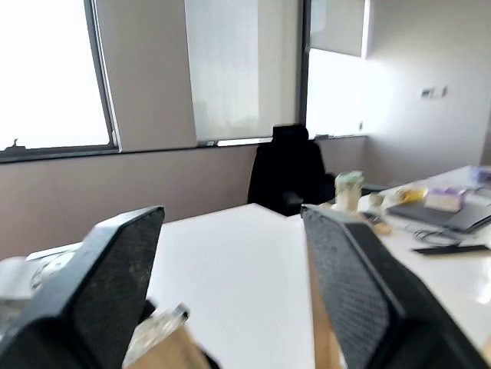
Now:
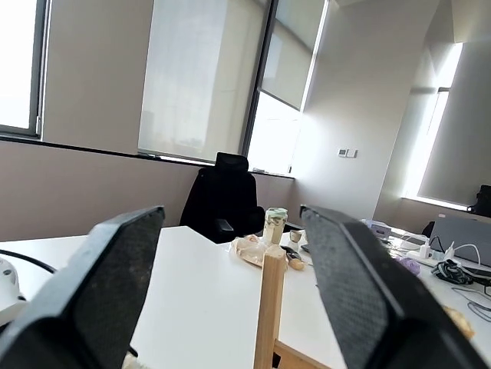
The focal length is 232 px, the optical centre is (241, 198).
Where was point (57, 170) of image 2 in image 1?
[137, 173]
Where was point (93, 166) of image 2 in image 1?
[165, 164]
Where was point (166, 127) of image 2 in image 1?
[219, 114]
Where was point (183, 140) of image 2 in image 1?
[237, 122]
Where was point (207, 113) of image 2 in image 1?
[256, 88]
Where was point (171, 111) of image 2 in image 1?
[221, 96]
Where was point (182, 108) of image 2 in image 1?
[230, 91]
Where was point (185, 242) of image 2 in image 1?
[252, 223]
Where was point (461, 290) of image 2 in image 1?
out of view
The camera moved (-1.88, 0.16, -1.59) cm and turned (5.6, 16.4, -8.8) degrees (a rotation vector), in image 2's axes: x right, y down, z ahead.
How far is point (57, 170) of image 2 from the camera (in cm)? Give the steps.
Match in image 1: (137, 173)
Lens distortion: small
Without the rotation = (137, 173) rotated by (-5.6, -16.4, 8.8) degrees = (49, 169)
Shift in x = 49 - 57 = -8 px, too small to triangulate
Depth ≈ 107.0 cm
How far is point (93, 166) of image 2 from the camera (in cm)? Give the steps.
Match in image 1: (165, 164)
Lens distortion: small
Without the rotation = (165, 164) rotated by (-5.6, -16.4, 8.8) degrees = (89, 165)
Shift in x = 89 - 93 = -4 px, too small to triangulate
Depth ≈ 117.5 cm
